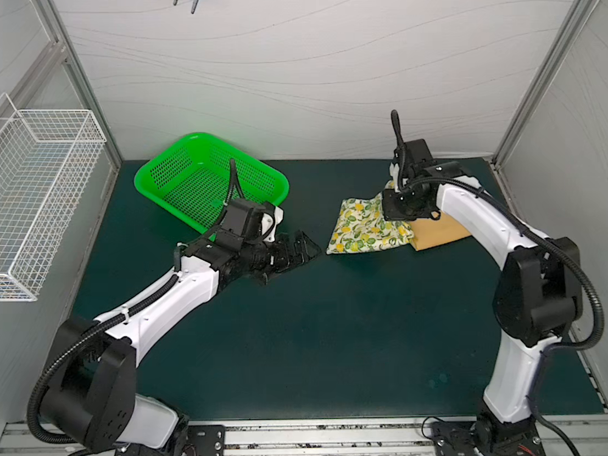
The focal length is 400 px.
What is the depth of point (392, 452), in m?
0.749
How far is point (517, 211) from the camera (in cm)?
118.0
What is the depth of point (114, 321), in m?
0.467
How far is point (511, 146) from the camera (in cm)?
120.8
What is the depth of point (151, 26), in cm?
93.4
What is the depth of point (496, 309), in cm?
57.0
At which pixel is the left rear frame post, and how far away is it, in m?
(44, 6), 0.875 m
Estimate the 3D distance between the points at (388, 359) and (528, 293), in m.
0.423
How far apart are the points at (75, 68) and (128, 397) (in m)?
0.850
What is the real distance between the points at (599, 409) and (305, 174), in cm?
81.0
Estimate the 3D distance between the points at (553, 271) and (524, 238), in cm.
6.7
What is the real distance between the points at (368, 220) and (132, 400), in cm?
69.9
